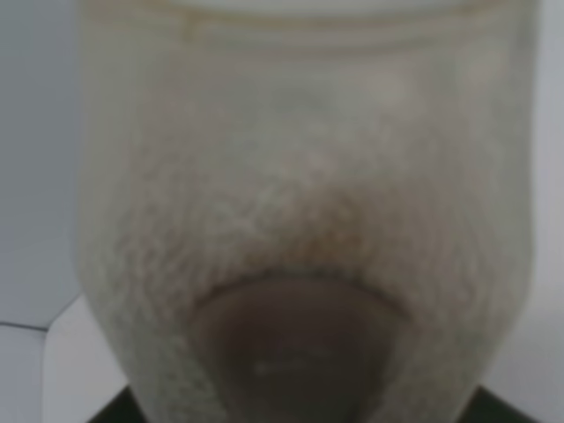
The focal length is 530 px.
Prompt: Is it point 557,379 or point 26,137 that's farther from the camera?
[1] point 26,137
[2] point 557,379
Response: [1] point 26,137

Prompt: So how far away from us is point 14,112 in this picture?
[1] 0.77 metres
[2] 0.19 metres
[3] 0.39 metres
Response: [3] 0.39 metres

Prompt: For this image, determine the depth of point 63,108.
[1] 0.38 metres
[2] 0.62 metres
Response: [1] 0.38 metres

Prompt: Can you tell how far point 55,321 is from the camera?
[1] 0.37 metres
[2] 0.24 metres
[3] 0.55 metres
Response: [3] 0.55 metres

